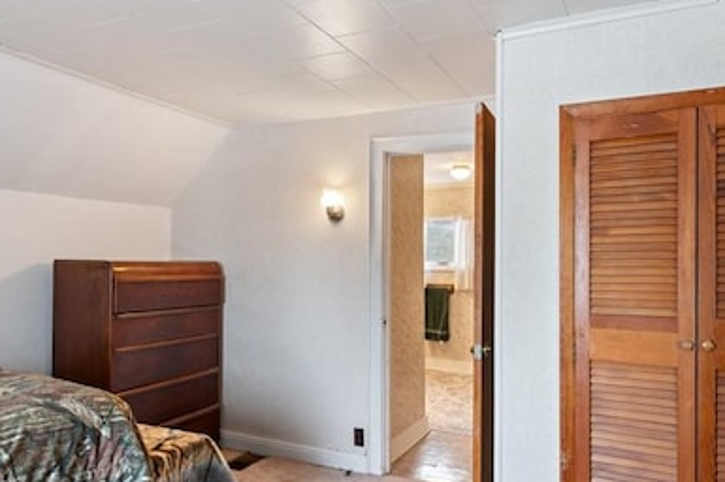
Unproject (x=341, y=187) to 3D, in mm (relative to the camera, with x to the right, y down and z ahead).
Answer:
(-124, -347, 3615)

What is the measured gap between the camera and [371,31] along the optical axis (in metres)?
2.33

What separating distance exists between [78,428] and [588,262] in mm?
1922

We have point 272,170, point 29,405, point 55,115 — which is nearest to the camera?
point 29,405

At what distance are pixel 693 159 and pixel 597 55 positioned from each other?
55 cm

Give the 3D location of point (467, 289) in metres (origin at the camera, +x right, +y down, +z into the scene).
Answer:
(1.27, 0.58, 6.42)

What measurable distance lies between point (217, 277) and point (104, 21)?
1.99m

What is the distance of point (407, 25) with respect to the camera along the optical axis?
2262 millimetres

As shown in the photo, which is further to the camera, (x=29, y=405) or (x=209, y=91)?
(x=209, y=91)

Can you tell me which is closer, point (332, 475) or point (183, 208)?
point (332, 475)

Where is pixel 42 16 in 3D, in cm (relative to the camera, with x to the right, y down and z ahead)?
(-127, -89, 230)

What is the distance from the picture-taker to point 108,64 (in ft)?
9.36

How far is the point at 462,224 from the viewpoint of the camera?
646cm

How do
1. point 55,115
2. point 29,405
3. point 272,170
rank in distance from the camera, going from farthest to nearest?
point 272,170 > point 55,115 > point 29,405

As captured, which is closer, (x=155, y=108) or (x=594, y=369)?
(x=594, y=369)

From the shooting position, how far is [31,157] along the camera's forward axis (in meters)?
3.23

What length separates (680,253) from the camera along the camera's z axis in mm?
1900

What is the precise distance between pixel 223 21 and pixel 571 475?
2282 mm

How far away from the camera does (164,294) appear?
11.6 feet

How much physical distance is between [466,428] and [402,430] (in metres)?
0.83

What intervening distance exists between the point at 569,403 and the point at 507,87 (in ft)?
4.31

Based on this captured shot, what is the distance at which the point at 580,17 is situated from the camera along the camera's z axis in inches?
83.2

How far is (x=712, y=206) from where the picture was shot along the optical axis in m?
1.86
